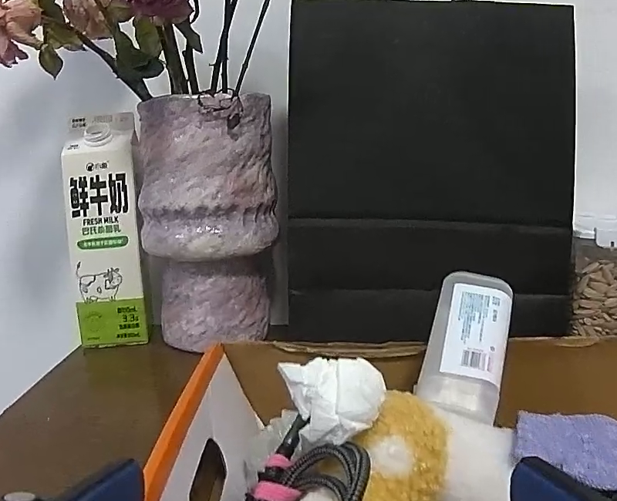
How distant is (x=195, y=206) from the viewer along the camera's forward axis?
494mm

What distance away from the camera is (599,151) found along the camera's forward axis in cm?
57.3

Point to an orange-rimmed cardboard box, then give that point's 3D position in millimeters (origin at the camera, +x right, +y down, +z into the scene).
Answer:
(179,445), at (-59, 87, 247)

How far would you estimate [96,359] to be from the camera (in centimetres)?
52.6

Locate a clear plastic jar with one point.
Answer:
[468, 344]

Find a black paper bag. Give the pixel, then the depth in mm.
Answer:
[429,167], 489 mm

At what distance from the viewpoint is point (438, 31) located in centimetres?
46.9

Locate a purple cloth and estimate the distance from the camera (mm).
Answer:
[595, 456], 248 mm

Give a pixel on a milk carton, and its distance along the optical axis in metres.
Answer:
(106, 237), 0.542 metres

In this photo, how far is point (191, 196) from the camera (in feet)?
1.619

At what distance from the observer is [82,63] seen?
0.614m

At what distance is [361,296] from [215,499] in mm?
280

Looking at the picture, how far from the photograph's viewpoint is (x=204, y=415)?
29.2 cm

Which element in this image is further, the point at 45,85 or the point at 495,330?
the point at 45,85

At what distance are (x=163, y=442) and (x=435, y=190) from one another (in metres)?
0.336

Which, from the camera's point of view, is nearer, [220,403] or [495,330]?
[495,330]

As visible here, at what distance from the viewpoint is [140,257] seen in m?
0.554

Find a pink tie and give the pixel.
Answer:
(274, 493)

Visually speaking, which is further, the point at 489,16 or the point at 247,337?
the point at 247,337

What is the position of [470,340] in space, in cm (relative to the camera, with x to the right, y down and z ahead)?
(8.3, 4.5, 28.6)

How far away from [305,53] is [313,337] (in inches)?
10.01

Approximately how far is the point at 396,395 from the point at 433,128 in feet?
0.955

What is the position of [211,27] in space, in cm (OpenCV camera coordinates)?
(-9.5, -22.2, 53.4)
